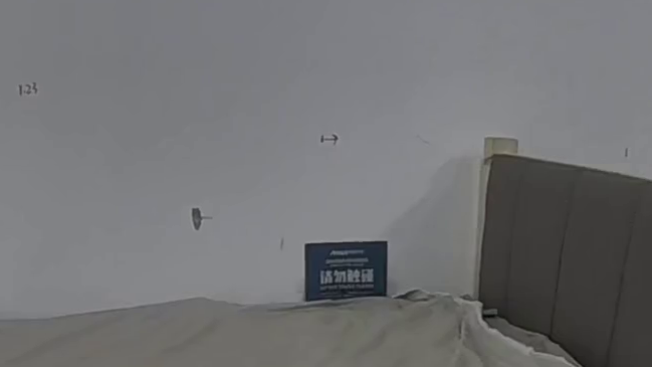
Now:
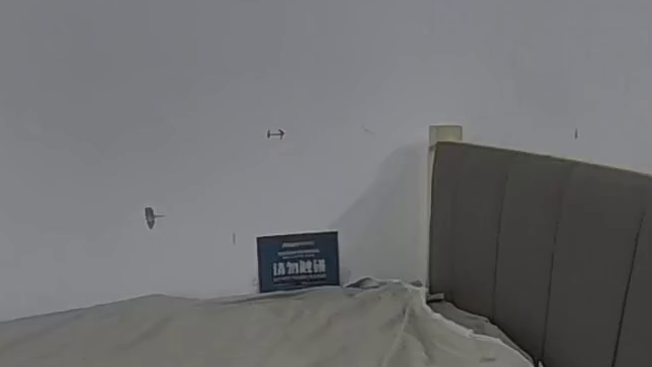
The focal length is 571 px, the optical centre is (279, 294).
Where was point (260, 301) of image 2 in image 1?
[308, 309]
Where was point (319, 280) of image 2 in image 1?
[366, 289]
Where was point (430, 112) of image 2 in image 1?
[484, 124]
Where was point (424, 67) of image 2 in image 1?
[480, 78]
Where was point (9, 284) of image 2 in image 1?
[46, 280]
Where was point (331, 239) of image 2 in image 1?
[380, 249]
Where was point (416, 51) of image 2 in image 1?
[472, 62]
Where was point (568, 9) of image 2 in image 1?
[622, 26]
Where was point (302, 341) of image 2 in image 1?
[357, 352]
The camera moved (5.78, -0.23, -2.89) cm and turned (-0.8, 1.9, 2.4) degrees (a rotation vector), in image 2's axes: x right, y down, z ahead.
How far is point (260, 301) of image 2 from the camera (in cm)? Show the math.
Same point in image 1: (308, 309)
Lens distortion: small
Without the rotation = (308, 309) rotated by (0.8, -1.9, -2.4) degrees = (289, 300)
Disparity in x = 289 − 260 = 29 px
Pixels from centre = 289 − 279 = 10 px
Depth = (focal length × move right − pixels from centre × move ahead) / disparity = (571 × 5.78 − 10 × (-2.89)) / 29 = (3300.38 − (-28.9)) / 29 = 3329.28 / 29 = 114.8 cm
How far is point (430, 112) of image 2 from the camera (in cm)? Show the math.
Same point in image 1: (484, 124)
Lens distortion: too large to triangulate
Depth ≈ 118.0 cm
